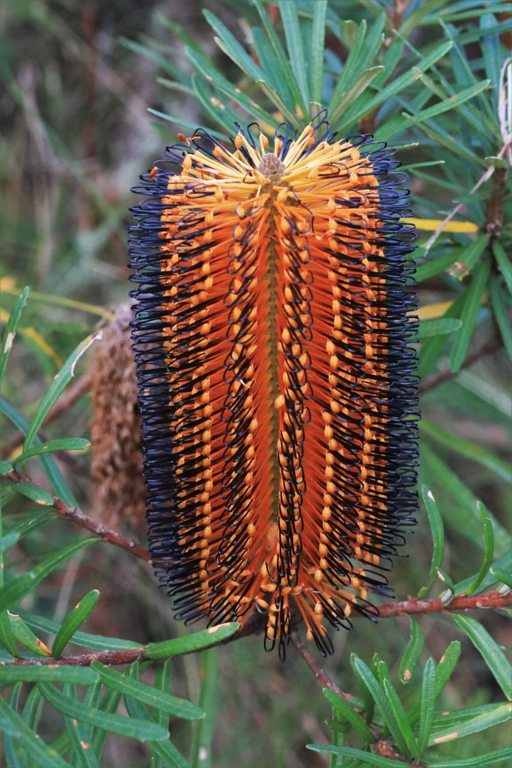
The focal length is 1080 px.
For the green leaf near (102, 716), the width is 4 mm.
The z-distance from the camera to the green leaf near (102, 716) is 297 mm.
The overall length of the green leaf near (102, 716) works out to 38 mm.
